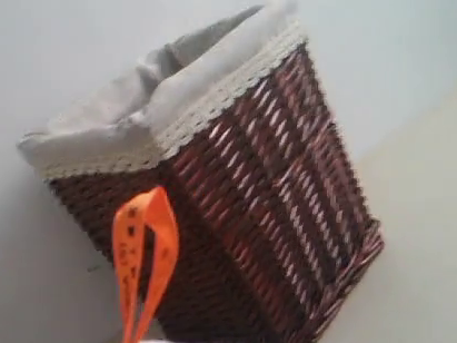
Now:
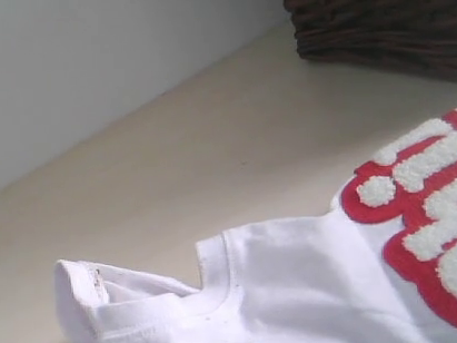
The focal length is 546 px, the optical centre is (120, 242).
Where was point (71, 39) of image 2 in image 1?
[10, 341]
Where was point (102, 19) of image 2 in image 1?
[32, 326]
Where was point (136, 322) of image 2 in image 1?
out of view
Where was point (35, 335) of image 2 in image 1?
out of view
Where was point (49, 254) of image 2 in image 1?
out of view
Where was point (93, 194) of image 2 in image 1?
out of view
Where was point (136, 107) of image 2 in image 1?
out of view
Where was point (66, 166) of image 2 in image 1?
out of view
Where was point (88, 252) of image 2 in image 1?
out of view
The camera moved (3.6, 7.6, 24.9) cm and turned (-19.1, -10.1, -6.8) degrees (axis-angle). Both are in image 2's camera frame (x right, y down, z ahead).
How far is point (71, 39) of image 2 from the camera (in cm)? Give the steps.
In image 1: (10, 341)
Lens distortion: small
Without the rotation = (10, 341) rotated by (19.1, 10.1, 6.8) degrees = (109, 149)
Parallax in y = 149 - 39 = 110 px
Pixels from centre = 149 - 242 = -93 px
Depth = (focal length · move down - pixels from centre · move ahead) / parallax = (546 · 7.6 - (-93) · 24.9) / 110 = (4149.6 - (-2315.7)) / 110 = 6465.3 / 110 = 58.8 cm
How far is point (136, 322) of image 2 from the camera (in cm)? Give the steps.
In image 1: out of view, so can't triangulate
Depth by eye ≈ 27.6 cm
